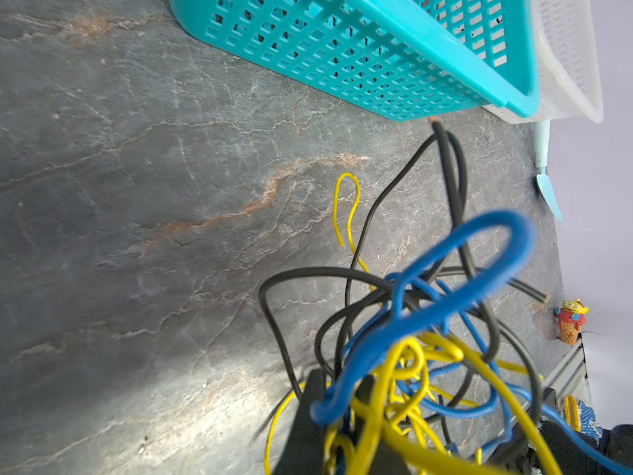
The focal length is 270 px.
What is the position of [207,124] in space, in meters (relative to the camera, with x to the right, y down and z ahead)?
(-0.064, -0.063, 0.163)

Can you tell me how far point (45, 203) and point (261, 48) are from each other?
127 mm

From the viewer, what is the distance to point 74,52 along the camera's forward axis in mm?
134

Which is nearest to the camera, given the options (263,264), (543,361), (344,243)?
(263,264)

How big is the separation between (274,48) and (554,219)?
61.4 centimetres

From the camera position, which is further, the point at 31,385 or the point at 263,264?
the point at 263,264

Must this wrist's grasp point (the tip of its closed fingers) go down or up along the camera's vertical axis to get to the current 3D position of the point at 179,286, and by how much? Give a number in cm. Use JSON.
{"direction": "up", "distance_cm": 2.5}

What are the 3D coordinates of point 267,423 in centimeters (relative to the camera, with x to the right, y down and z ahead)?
(-2.9, 10.5, 16.6)

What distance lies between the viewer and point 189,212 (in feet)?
0.504

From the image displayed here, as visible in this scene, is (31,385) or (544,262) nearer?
(31,385)

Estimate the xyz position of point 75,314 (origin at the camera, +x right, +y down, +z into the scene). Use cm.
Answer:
(-10.6, 3.2, 12.6)

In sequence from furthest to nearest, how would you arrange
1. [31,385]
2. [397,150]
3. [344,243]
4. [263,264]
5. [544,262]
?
1. [544,262]
2. [397,150]
3. [344,243]
4. [263,264]
5. [31,385]

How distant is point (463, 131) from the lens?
32.7cm

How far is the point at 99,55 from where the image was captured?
5.45 inches

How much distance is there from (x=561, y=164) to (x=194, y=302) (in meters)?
0.649

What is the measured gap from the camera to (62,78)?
0.131m

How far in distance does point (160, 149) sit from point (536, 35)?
0.947 ft

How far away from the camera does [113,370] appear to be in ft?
0.431

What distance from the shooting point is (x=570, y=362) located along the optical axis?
0.479 m

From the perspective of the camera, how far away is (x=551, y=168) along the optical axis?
0.489 metres

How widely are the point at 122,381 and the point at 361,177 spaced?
0.194 metres

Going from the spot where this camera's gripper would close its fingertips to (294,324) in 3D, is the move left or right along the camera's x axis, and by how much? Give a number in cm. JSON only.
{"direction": "left", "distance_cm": 2.0}

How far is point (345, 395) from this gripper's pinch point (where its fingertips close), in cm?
2.2

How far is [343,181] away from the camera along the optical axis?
0.705ft

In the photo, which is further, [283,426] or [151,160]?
[283,426]

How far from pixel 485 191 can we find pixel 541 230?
0.709 ft

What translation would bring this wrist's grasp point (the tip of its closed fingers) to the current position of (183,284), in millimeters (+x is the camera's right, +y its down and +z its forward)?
(-77, -26, 55)
